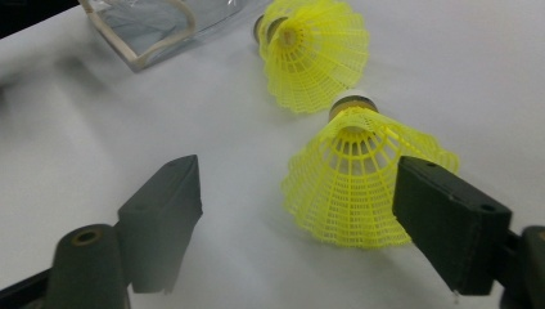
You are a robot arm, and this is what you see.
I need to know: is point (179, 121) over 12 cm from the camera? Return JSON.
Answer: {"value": true}
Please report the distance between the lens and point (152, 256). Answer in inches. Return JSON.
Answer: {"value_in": 2.4}
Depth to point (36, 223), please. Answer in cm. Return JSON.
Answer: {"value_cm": 17.2}
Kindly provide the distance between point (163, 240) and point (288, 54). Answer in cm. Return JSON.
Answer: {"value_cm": 17.0}
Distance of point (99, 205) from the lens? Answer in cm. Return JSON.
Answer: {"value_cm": 17.1}
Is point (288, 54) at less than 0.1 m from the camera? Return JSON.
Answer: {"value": false}
